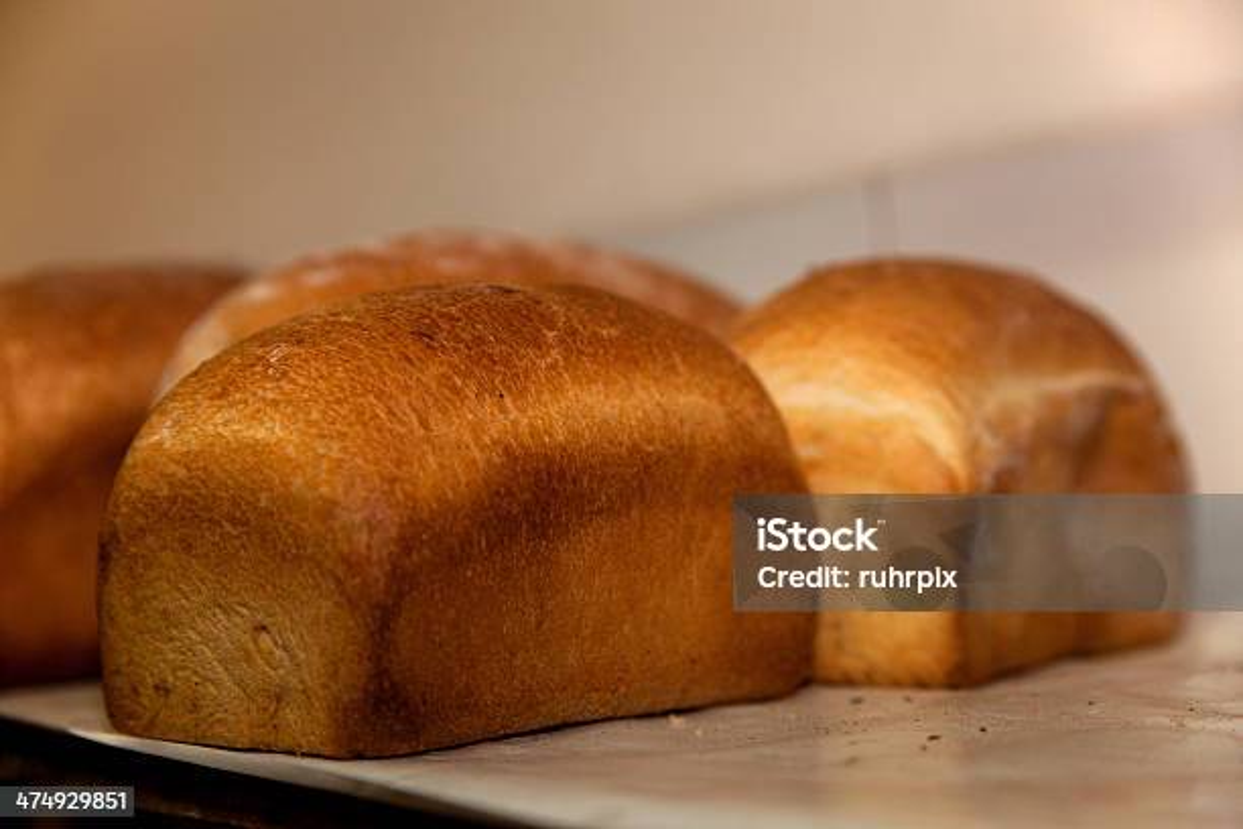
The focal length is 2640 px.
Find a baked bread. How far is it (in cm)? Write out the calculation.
Location: (441, 531)
Opposite edges: (100, 586), (795, 476)
Size in the image = sqrt((795 - 100)^2 + (586 - 476)^2) = 704 px
Actual size ≈ 22.0 cm
Depth = focal length * actual size / size in the image = 2640 * 22.0 / 704 = 82.5 cm
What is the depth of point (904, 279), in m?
1.007
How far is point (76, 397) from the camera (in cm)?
107.3
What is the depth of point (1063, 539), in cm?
97.7
